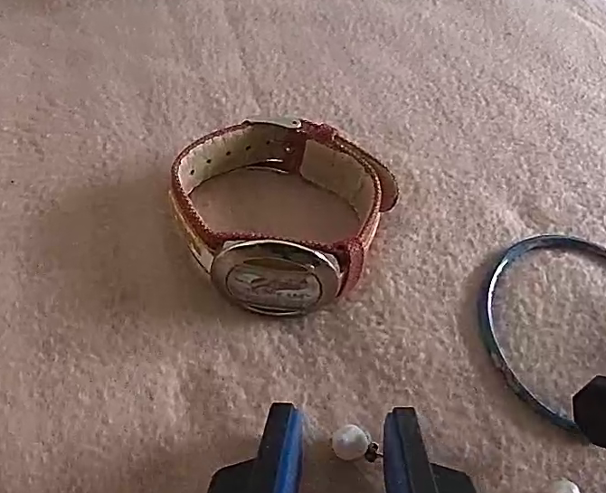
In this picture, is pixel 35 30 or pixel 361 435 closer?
pixel 361 435

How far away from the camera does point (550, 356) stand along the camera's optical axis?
14.7 centimetres

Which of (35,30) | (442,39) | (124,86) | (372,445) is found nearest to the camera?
(372,445)

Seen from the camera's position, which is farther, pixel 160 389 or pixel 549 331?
pixel 549 331

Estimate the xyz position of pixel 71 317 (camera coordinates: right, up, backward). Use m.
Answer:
(-0.061, -0.018, -0.139)

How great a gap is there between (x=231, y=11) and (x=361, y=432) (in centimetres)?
19.2

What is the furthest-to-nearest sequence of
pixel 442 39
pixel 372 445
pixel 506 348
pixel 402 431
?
1. pixel 442 39
2. pixel 506 348
3. pixel 372 445
4. pixel 402 431

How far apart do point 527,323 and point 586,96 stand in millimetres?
142

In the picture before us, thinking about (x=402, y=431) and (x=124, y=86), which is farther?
(x=124, y=86)

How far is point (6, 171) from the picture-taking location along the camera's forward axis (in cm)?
16.7

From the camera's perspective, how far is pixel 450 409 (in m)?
0.135

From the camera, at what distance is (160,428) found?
124 mm

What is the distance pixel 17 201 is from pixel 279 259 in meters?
0.089

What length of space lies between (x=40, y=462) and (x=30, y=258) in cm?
6.0

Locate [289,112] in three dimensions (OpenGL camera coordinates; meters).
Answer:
(-0.005, 0.048, -0.195)

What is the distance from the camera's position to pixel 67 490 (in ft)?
0.367

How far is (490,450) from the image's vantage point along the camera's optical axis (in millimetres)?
128

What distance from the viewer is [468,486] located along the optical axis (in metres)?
0.088

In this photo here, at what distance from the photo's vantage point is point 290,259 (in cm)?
13.6

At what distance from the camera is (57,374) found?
0.422 feet

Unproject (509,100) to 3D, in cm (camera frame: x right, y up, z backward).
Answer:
(8.6, 6.2, -21.9)

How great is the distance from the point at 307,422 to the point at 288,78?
0.133m

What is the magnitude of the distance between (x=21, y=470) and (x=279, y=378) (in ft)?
0.225
